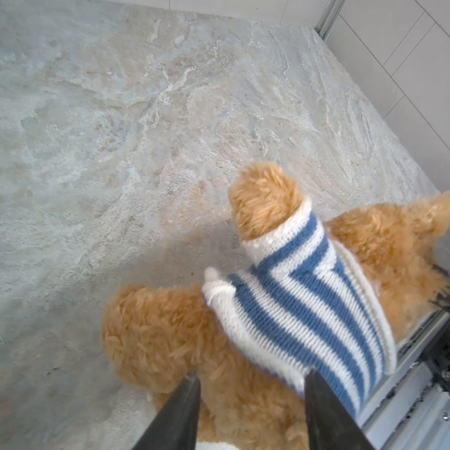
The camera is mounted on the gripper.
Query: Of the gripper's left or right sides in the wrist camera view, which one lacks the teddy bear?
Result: right
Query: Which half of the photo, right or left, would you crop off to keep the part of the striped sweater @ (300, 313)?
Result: left
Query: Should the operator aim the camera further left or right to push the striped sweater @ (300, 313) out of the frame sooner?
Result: left
